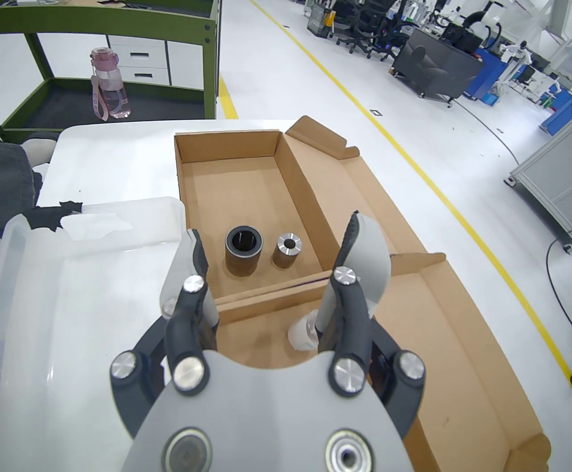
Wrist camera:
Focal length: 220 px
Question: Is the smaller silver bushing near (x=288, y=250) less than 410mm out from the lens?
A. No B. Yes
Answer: B. Yes

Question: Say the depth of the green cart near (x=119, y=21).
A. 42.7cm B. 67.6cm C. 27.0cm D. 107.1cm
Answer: A. 42.7cm

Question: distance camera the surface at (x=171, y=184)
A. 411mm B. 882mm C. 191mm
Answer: A. 411mm

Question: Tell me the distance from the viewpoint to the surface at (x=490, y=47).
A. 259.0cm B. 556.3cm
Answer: A. 259.0cm

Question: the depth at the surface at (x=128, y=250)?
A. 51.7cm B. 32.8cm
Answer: B. 32.8cm

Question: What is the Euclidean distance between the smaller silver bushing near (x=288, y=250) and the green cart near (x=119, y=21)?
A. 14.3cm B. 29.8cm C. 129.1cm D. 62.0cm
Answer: D. 62.0cm

